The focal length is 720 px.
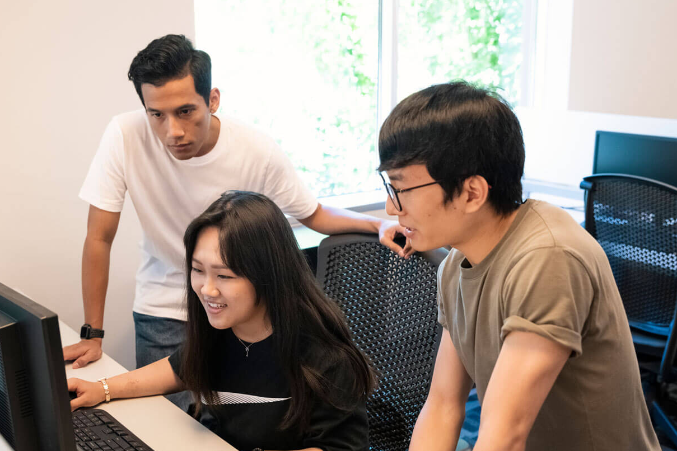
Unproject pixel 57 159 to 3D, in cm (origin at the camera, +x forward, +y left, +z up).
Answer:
(245, 97, 23)

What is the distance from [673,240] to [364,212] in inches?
60.5

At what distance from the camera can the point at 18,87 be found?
2340mm

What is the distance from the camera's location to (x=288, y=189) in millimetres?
2106

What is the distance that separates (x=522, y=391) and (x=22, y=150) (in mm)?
1969

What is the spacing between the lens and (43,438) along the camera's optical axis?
867 millimetres

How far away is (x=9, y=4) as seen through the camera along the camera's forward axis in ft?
7.49

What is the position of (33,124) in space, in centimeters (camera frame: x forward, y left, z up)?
(238, 102, 34)

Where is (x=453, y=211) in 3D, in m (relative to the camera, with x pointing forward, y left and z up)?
(1.04, -0.16, 0.02)

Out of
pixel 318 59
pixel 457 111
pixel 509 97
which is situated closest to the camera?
pixel 457 111

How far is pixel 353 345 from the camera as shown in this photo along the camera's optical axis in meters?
1.43

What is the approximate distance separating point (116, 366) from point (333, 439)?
715 millimetres

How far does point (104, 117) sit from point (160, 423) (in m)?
1.39

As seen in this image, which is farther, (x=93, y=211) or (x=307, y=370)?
(x=93, y=211)

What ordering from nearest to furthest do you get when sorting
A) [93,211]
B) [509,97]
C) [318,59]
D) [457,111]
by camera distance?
1. [457,111]
2. [93,211]
3. [318,59]
4. [509,97]

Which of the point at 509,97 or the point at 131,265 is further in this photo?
the point at 509,97

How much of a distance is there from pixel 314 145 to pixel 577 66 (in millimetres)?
1775

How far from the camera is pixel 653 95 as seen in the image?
15.7ft

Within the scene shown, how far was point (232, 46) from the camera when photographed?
10.4 ft

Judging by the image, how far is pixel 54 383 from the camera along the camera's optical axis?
2.64 ft

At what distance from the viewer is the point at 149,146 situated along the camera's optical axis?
2.01 meters

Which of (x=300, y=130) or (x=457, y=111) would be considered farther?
(x=300, y=130)

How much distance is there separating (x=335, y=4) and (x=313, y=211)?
68.9 inches
